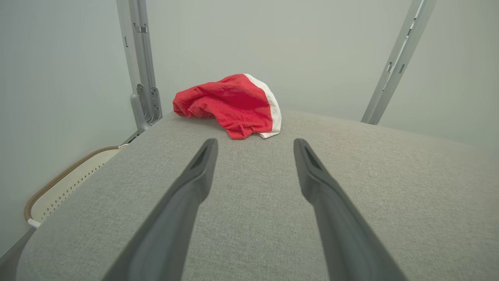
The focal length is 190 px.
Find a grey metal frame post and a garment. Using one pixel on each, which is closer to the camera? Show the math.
Grey metal frame post: pixel (383, 92), depth ~ 76.1 cm
Garment: pixel (234, 100), depth ~ 39.2 cm
Comparison: 39.2 < 76.1
Closer to the camera: garment
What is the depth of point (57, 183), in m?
0.495
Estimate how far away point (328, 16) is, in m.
0.663
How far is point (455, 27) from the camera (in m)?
0.609
